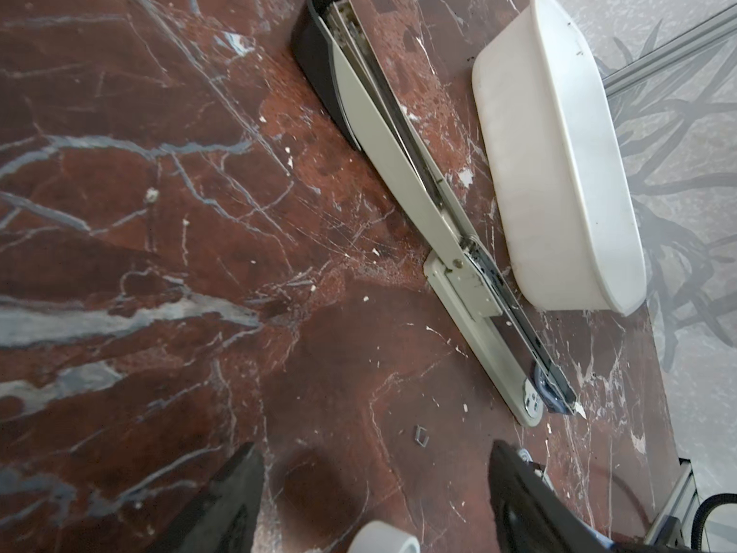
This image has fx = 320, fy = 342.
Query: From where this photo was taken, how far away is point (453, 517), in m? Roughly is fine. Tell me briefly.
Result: Maybe 0.18 m.
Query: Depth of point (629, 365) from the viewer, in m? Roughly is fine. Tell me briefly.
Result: Approximately 0.45 m.
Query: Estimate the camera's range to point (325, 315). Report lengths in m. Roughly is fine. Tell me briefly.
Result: Point (325, 315) sits about 0.15 m away.
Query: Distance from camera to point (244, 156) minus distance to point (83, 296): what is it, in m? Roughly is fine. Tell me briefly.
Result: by 0.04 m
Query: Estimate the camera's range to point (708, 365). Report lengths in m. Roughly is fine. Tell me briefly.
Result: I'd say 0.57 m.
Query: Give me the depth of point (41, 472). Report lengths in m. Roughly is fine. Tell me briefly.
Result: 0.09 m.
